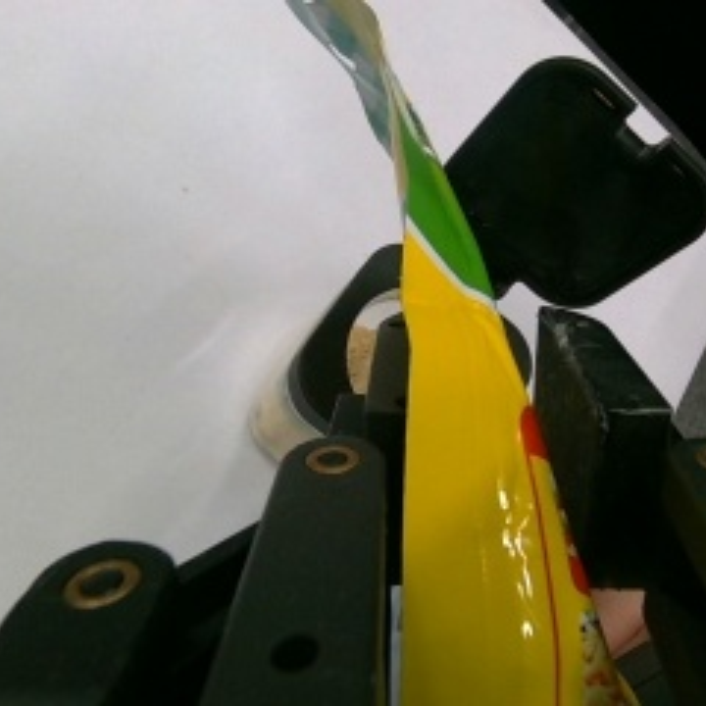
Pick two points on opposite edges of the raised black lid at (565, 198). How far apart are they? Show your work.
True size ≈ 7.1 cm
Edge pixels: (482, 120), (643, 271)
Apparent size = sqrt((643 - 482)^2 + (271 - 120)^2) = 221 px
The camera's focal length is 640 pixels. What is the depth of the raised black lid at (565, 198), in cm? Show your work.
Depth = focal length * true size / apparent size = 640 * 7.1 / 221 = 20.6 cm
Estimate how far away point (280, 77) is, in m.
0.321
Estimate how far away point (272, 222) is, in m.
0.297
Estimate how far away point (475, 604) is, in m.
0.073
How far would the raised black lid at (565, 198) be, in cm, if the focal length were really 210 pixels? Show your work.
Depth = focal length * true size / apparent size = 210 * 7.1 / 221 = 6.7 cm
